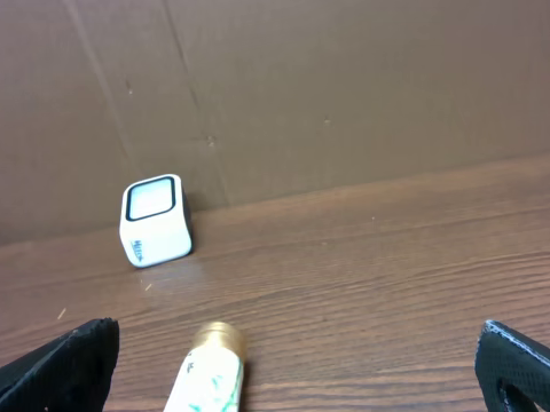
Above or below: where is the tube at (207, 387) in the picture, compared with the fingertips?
below

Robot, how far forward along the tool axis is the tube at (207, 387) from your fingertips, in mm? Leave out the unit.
114

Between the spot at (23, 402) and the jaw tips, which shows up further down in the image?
the spot at (23, 402)

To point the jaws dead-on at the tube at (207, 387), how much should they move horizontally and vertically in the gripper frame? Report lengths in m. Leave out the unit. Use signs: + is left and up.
[+0.063, -0.158]

